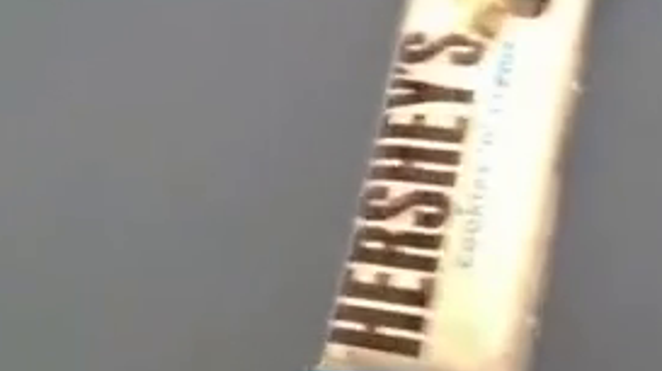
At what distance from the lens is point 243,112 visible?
14.2 cm

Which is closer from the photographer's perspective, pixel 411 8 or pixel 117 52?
pixel 411 8

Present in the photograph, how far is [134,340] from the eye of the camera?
130mm

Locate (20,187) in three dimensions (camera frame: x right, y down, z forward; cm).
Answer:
(-5.4, 0.1, 14.8)

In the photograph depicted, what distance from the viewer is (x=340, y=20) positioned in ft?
0.47

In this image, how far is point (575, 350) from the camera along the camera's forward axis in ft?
0.36

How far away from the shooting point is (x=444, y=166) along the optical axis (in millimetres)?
120

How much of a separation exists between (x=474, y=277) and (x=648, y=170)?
33 millimetres

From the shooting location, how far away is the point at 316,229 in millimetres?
128

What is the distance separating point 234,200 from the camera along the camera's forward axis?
0.444ft

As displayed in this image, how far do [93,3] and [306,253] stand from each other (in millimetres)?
70

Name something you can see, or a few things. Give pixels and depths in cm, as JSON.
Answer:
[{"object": "blue-and-white bar", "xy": [461, 187], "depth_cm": 11.7}]

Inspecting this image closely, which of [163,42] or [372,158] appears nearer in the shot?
[372,158]

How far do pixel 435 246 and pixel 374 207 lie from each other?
1.2 centimetres

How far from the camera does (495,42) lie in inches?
4.95

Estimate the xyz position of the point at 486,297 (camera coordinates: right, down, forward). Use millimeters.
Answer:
(22, 16, 110)

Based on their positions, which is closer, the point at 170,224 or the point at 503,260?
the point at 503,260

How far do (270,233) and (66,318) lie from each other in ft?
0.12
